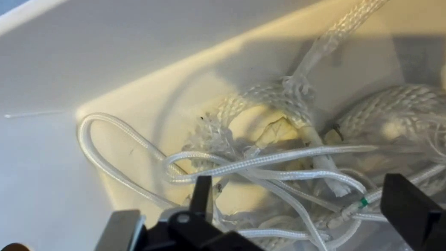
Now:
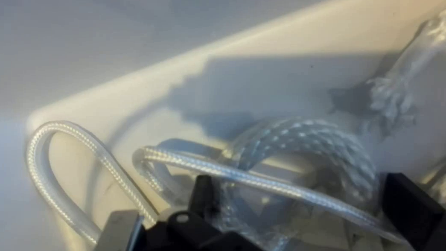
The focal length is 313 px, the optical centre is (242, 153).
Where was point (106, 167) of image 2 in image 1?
[132, 138]
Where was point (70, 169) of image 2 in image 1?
[106, 142]
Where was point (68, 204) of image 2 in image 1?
[106, 165]
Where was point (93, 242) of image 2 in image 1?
[125, 188]
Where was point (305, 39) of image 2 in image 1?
[245, 52]
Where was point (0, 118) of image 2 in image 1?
[60, 112]
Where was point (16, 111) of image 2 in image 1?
[69, 107]
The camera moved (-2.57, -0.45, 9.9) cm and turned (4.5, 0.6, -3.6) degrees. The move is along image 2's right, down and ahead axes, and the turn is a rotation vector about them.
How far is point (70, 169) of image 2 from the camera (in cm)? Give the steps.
Same point in image 1: (106, 142)
Lens distortion: small
With the camera's turn undone = (106, 142) rotated by (-4.5, -0.6, 3.6) degrees = (102, 158)
Shift in x = 102 - 70 = 32 px
Pixels from centre = 102 - 242 = -140 px
Depth = (focal length * move right - pixels from centre * move ahead) / shift = (313 * (-2.57) - (-140) * 9.9) / 32 = (-804.41 - (-1386)) / 32 = 581.59 / 32 = 18.2 cm
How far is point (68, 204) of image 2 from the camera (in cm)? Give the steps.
Same point in image 1: (106, 165)
Lens distortion: small
With the camera's turn undone = (106, 165) rotated by (-4.5, -0.6, 3.6) degrees = (100, 181)
Shift in x = 100 - 68 = 32 px
Pixels from centre = 100 - 242 = -142 px
Depth = (focal length * move right - pixels from centre * move ahead) / shift = (313 * (-2.57) - (-142) * 9.9) / 32 = (-804.41 - (-1405.8)) / 32 = 601.39 / 32 = 18.8 cm
